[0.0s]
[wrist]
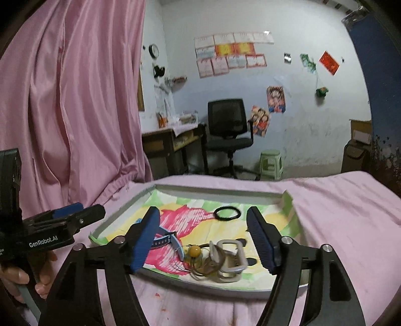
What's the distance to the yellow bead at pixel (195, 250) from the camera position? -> Around 7.6 in
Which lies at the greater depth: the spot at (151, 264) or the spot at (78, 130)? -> The spot at (78, 130)
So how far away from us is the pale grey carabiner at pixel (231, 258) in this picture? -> Around 6.7 in
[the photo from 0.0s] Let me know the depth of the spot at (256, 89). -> Around 66.6 in
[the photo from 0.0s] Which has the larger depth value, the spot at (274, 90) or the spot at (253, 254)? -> The spot at (274, 90)
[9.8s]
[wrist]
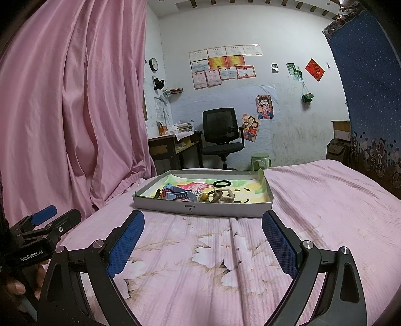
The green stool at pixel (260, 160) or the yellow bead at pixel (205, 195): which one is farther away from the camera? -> The green stool
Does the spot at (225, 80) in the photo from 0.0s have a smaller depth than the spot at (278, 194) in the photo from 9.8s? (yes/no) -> No
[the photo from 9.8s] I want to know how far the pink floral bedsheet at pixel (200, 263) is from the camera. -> Around 7.5 in
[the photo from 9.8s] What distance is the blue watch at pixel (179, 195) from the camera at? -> Around 15.4 in
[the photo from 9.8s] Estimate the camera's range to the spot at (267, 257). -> Around 7.1 in
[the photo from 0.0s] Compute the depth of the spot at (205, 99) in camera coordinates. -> Around 73.5 in
